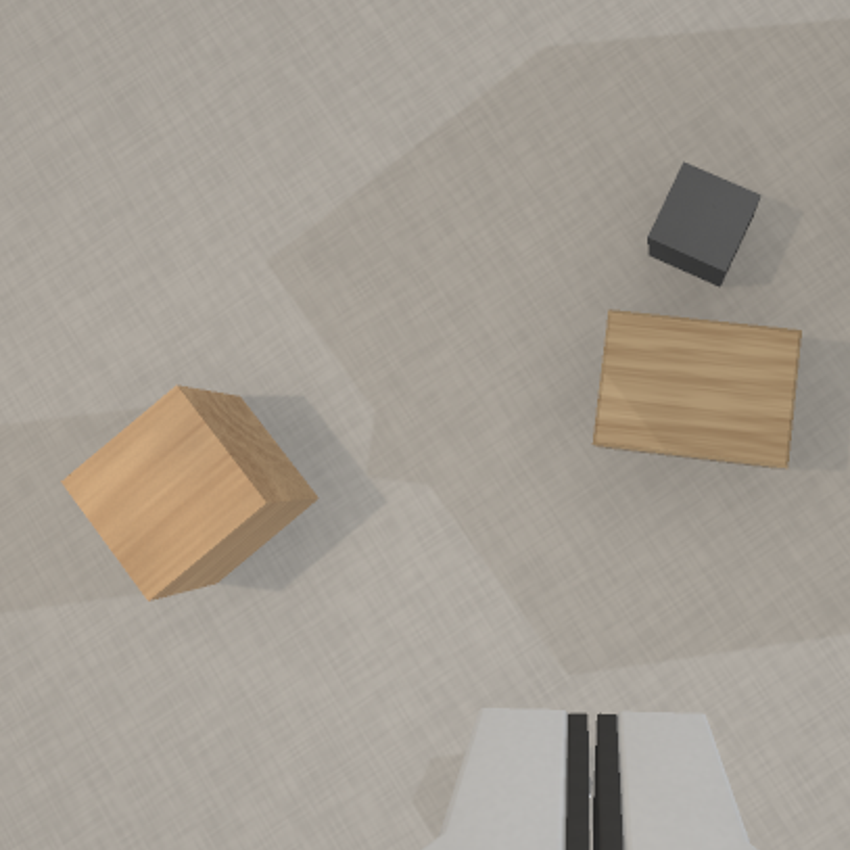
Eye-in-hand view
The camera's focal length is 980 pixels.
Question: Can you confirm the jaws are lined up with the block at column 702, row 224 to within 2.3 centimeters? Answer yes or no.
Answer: no

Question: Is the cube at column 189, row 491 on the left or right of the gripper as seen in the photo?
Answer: left

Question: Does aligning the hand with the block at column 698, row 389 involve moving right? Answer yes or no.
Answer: yes

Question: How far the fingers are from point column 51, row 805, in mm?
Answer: 298 millimeters

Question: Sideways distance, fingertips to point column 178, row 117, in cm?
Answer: left 14.3 centimeters

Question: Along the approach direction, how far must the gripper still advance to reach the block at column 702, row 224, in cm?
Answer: 21.2 centimeters

